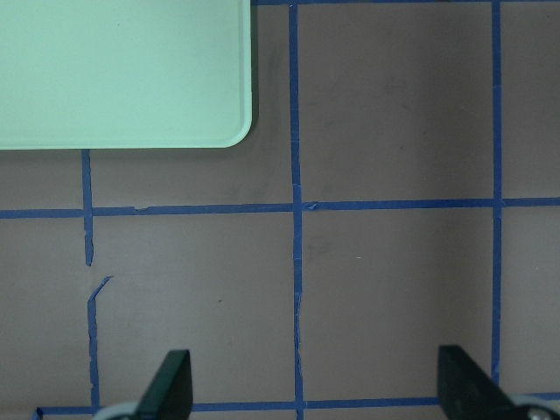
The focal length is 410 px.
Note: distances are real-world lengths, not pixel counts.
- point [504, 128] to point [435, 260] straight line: 18 cm.
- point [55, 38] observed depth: 46 cm.
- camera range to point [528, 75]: 47 cm.
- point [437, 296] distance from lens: 49 cm.
